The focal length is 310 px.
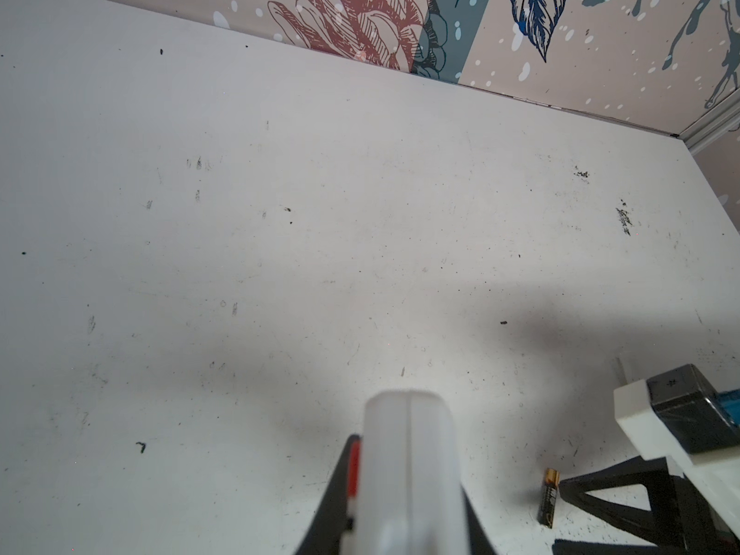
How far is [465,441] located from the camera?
0.277 m

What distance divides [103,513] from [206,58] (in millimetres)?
427

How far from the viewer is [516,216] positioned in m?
0.405

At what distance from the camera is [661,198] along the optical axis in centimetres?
50.3

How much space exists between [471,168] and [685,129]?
60.3cm

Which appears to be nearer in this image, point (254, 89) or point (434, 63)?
point (254, 89)

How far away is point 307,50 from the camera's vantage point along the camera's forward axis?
1.442 feet

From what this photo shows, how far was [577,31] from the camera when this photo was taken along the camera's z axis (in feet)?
1.537

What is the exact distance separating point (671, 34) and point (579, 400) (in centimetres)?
59.0

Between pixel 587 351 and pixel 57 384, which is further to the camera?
pixel 587 351

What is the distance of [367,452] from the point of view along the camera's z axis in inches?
2.70

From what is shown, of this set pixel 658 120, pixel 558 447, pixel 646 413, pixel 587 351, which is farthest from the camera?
pixel 658 120

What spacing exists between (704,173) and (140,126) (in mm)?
993

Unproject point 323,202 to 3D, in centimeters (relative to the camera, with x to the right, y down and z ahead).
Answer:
(-4.9, -7.7, 34.5)

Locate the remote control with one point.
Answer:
(406, 422)

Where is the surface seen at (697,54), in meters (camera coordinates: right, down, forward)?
(0.574, -0.365, 0.497)

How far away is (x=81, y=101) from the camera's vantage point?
0.328m

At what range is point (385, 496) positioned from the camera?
0.203 feet
